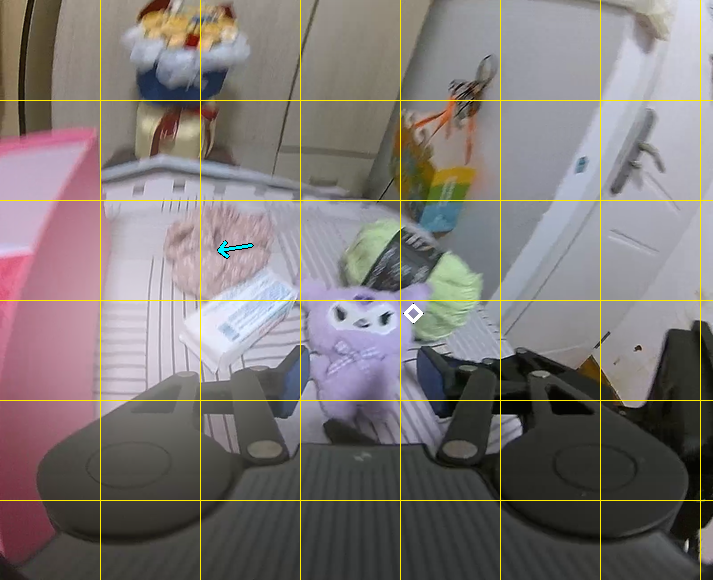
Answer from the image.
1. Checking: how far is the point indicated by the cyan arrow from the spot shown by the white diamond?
Straight line: 164 mm.
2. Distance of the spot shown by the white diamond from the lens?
It's roughly 253 mm from the lens.
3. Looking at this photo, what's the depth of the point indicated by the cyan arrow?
Looks like 255 mm.
